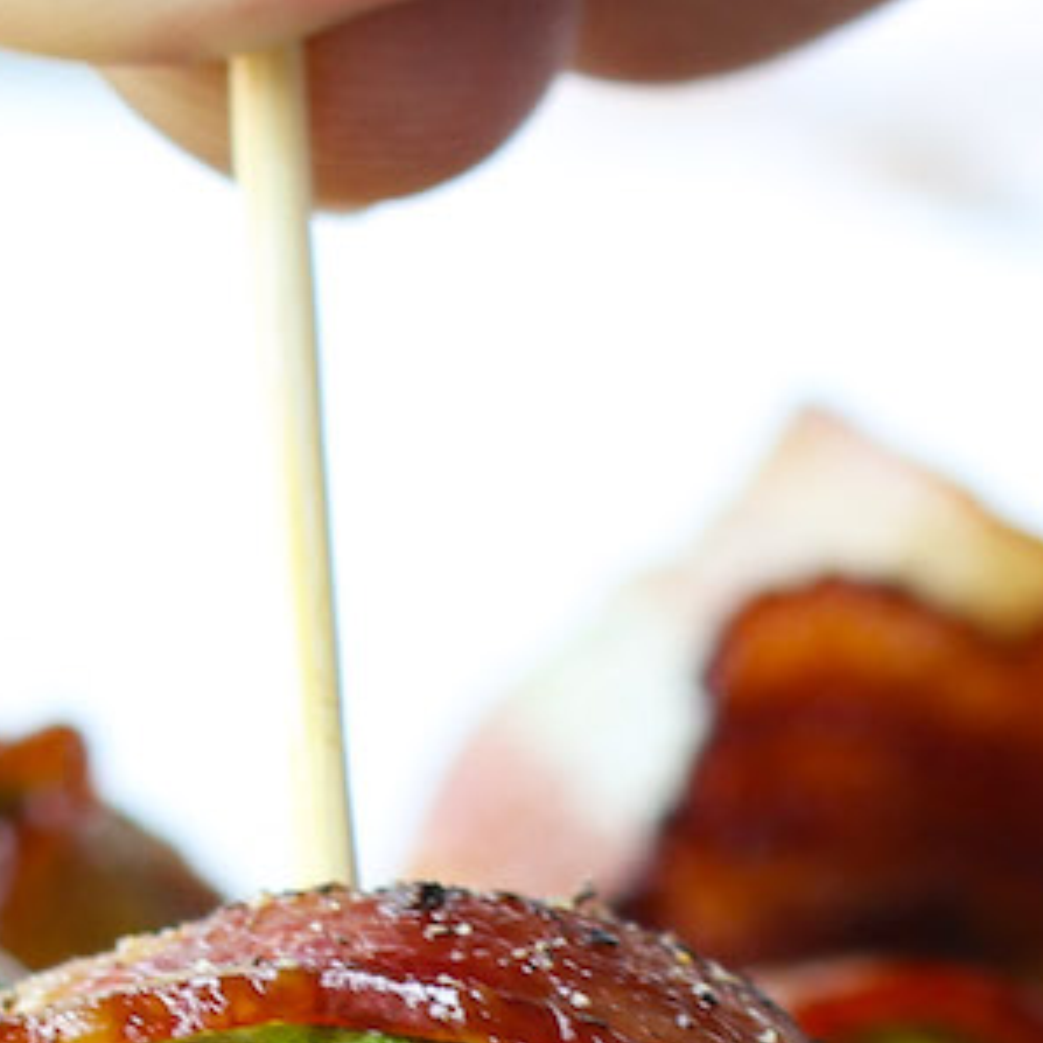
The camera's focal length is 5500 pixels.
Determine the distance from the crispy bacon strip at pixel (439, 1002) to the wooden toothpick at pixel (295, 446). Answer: roughly 0.023 meters
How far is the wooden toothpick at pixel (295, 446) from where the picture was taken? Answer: roughly 0.169 meters
